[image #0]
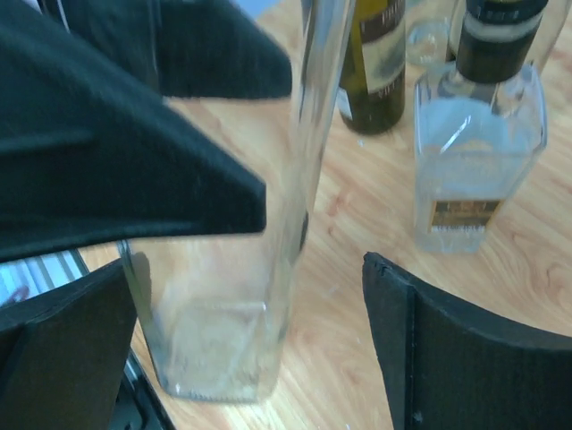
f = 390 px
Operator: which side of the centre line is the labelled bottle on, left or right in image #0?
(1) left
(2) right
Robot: (2)
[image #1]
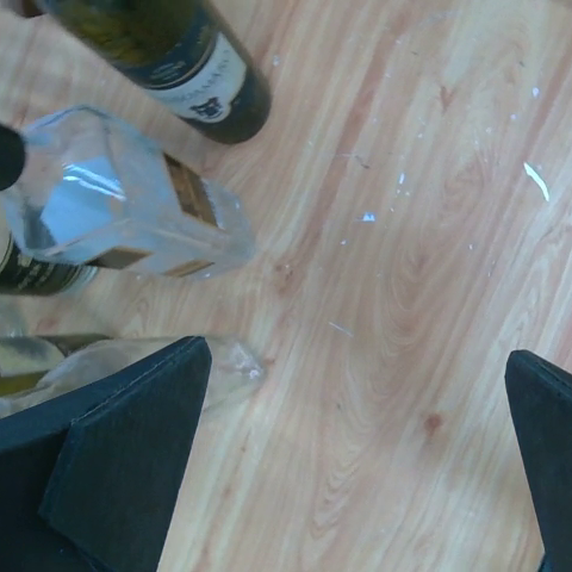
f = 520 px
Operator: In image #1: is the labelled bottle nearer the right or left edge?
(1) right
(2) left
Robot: (2)
